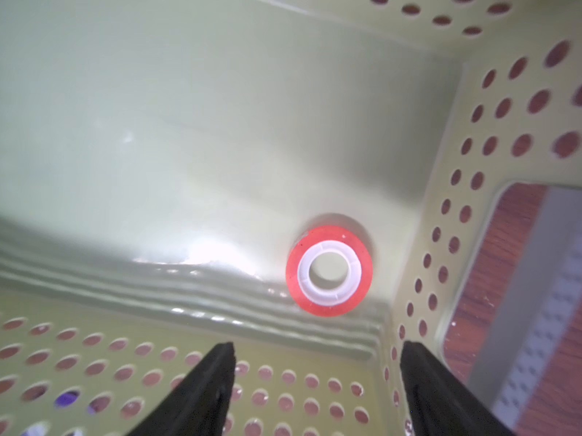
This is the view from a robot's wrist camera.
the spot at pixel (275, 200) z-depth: 15 centimeters
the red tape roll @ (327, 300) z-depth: 16 centimeters
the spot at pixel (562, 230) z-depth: 7 centimeters
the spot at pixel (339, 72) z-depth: 14 centimeters
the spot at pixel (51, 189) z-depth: 15 centimeters
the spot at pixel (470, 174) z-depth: 12 centimeters
